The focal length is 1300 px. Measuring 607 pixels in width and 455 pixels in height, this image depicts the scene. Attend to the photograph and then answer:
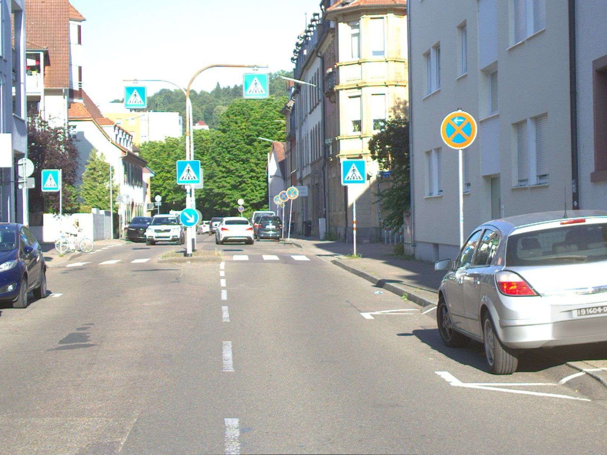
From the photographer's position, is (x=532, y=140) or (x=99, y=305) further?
(x=532, y=140)

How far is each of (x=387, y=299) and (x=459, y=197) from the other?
33.4ft

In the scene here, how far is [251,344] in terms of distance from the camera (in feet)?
50.6

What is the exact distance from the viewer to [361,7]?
193 ft

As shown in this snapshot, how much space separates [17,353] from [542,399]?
21.6 ft

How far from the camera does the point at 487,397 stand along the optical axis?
36.2 ft

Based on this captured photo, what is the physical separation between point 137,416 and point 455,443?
98.0 inches

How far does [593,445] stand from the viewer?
8.77m

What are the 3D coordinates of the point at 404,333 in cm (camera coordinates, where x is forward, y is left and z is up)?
(1692, -131, -138)

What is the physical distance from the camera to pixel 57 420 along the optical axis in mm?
9651

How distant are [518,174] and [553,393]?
15.4 meters

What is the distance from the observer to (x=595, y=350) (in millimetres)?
13664

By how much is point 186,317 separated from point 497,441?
35.8ft

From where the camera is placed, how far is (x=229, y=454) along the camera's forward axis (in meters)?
8.28

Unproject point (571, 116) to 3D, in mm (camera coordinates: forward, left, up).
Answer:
(22322, -4597, 1902)

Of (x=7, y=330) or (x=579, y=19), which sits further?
(x=579, y=19)

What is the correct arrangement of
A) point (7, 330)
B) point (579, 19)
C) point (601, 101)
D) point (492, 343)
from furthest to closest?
point (579, 19), point (601, 101), point (7, 330), point (492, 343)

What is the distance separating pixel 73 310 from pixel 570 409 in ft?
42.4

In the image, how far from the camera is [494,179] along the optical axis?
29139 mm

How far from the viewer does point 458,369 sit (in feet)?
42.7

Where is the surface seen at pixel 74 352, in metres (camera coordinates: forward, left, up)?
(14.83, 2.61, -1.41)

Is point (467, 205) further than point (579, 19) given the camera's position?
Yes

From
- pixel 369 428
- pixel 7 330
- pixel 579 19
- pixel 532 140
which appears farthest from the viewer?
pixel 532 140
